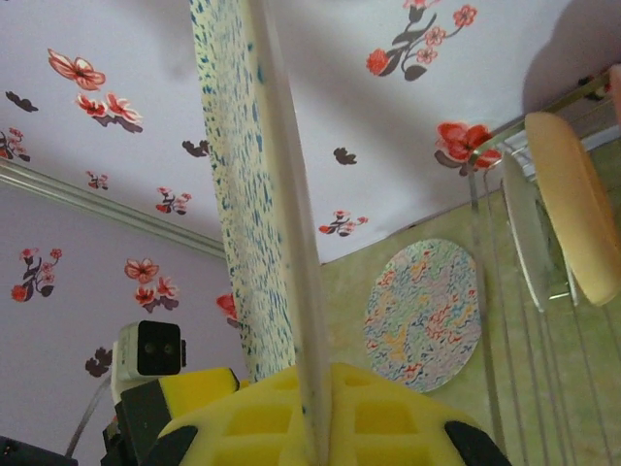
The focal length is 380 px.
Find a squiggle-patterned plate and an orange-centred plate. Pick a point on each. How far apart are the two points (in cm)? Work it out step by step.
Squiggle-patterned plate: pixel (423, 319), depth ≈ 59.9 cm
Orange-centred plate: pixel (574, 196), depth ≈ 30.0 cm
Offset across the image ≈ 17.0 cm
Depth offset = 59.9 - 30.0 = 29.9 cm
Total distance = sqrt(offset across the image^2 + depth offset^2) = sqrt(17.0^2 + 29.9^2) = 34.4 cm
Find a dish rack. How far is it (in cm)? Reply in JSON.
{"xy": [553, 361], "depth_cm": 43.4}
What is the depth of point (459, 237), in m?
0.618
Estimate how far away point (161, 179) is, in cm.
71.0
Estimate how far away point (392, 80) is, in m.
0.447
